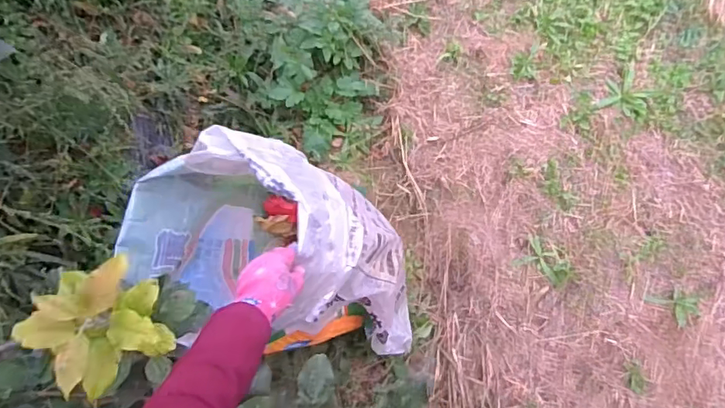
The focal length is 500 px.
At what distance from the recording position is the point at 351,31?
1.46 m

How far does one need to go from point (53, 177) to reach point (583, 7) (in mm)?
1658

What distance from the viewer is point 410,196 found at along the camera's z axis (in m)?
1.42

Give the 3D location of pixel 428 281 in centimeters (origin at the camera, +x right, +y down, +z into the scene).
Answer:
(17.8, 21.0, 135.4)

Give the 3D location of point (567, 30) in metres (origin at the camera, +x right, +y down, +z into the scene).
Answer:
(0.654, -0.552, 1.604)

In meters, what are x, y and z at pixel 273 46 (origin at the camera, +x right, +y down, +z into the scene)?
(-0.260, -0.458, 1.463)

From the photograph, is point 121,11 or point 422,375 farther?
point 121,11

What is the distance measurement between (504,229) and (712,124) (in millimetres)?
707

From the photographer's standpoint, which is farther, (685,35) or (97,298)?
(685,35)

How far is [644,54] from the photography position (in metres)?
1.58

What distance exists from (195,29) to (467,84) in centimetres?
84.4

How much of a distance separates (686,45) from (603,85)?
0.32 m

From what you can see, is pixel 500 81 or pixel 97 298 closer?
pixel 97 298

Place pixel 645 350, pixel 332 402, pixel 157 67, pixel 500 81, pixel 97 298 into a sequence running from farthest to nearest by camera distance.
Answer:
pixel 500 81, pixel 157 67, pixel 645 350, pixel 332 402, pixel 97 298

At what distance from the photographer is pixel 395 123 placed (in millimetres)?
1469

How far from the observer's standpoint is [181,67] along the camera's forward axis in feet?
4.71

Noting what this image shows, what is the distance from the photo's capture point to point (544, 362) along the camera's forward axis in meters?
1.25

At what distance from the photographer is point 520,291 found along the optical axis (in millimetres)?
1339

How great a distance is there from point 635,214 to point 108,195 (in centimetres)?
138.1

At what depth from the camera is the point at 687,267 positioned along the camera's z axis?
1.30m

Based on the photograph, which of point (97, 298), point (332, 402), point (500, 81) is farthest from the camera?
point (500, 81)

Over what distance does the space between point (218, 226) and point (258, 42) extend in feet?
2.49

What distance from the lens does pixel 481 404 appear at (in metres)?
1.23
